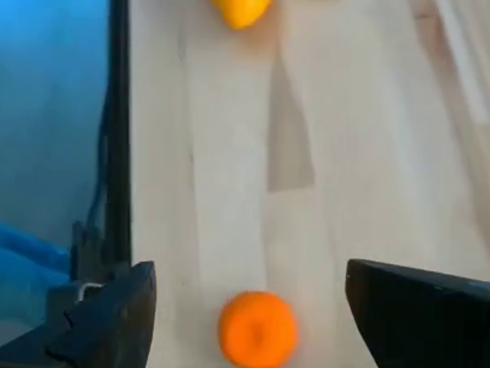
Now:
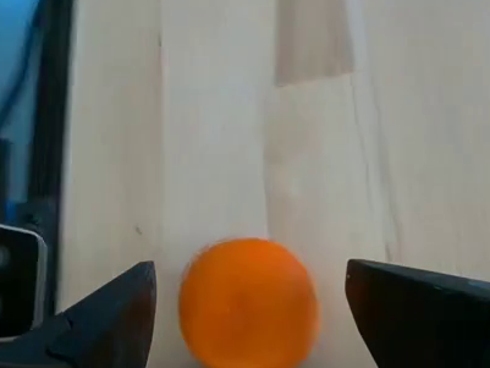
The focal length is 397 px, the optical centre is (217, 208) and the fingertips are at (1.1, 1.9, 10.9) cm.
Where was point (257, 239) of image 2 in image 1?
[260, 291]
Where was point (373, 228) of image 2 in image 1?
[328, 282]
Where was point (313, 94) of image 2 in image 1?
[291, 198]
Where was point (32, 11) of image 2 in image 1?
[100, 122]
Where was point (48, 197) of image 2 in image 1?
[123, 261]
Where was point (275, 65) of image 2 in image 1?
[267, 178]
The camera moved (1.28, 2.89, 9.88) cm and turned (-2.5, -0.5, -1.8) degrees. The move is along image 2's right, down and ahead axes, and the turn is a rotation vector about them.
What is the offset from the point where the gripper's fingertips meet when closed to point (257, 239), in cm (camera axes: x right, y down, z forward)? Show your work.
Match in image 1: (260, 291)
Lens distortion: small
Corrected for the turn = (260, 291) rotated by (2.5, 0.5, 1.8) degrees = (261, 274)
Parallax in y = 274 - 239 = 35 px
Pixels from centre = 274 - 208 = 66 px
Depth = (focal length × move down - pixels from centre × move ahead) / parallax = (397 × 2.89 - 66 × 9.88) / 35 = (1147.33 - 652.08) / 35 = 495.25 / 35 = 14.2 cm
Right of the camera = (x - centre x) × depth / focal length = (257 - 217) × 14.2 / 397 = 1.4 cm
Down from the camera = (y - centre y) × depth / focal length = (239 - 208) × 14.2 / 397 = 1.1 cm
Offset = (right, down, depth) - fingertips = (1.4, 1.1, 14.2) - (1.1, 1.9, 10.9) = (0.3, -0.8, 3.3) cm
Would closing now pinch that exact spot? no
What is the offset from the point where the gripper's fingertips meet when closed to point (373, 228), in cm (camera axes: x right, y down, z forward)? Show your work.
Match in image 1: (328, 282)
Lens distortion: small
Corrected for the turn = (328, 282) rotated by (2.5, 0.5, 1.8) degrees = (329, 268)
Parallax in x = 329 - 373 = -44 px
Pixels from centre = 329 - 217 = 112 px
Depth = (focal length × move right - pixels from centre × move ahead) / parallax = (397 × 1.28 - 112 × 9.88) / (-44) = (508.16 - 1106.56) / (-44) = -598.4 / (-44) = 13.6 cm
Right of the camera = (x - centre x) × depth / focal length = (373 - 217) × 13.6 / 397 = 5.3 cm
Down from the camera = (y - centre y) × depth / focal length = (228 - 208) × 13.6 / 397 = 0.7 cm
Offset = (right, down, depth) - fingertips = (5.3, 0.7, 13.6) - (1.1, 1.9, 10.9) = (4.2, -1.2, 2.7) cm
Would closing now pinch that exact spot? no
